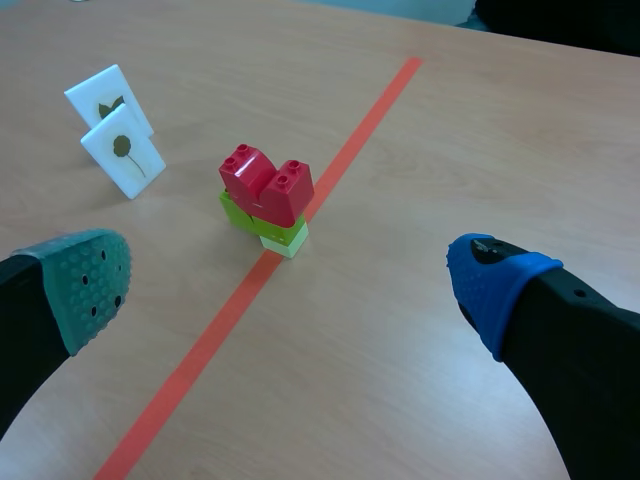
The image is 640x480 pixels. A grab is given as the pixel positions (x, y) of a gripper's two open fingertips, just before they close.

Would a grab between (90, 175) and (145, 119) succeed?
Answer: Yes

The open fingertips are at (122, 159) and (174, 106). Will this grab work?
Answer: No

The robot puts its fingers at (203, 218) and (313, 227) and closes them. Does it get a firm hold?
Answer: No

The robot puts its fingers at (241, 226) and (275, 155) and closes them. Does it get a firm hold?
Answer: Yes

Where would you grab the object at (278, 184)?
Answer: [[218, 184], [320, 198]]

